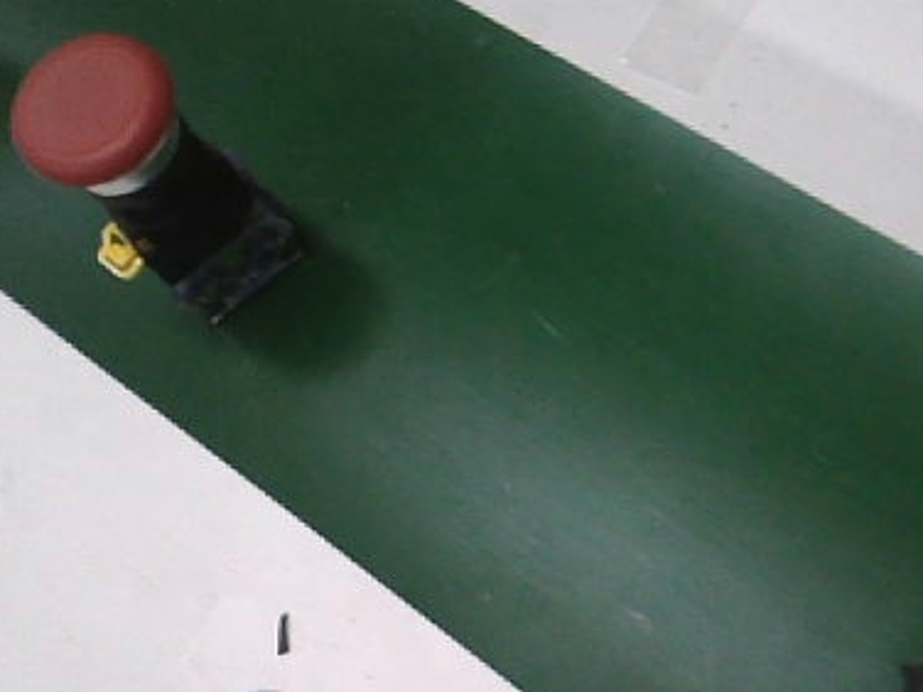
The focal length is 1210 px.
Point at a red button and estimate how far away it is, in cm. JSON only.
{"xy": [96, 99], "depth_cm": 27.2}
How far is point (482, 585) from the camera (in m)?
0.30
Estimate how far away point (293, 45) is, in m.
0.37
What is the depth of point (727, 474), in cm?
30.1
